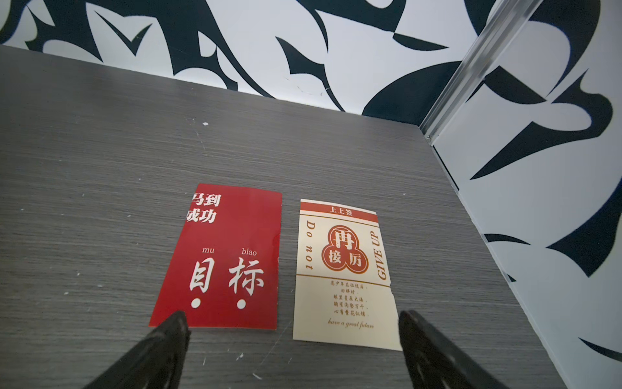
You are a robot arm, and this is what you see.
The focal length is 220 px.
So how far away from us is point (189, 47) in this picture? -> around 37.9 centimetres
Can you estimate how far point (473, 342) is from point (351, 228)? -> around 14.6 centimetres
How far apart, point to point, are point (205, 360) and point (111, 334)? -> around 7.1 centimetres
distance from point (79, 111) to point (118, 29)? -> around 16.5 centimetres
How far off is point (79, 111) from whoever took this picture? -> around 29.5 centimetres
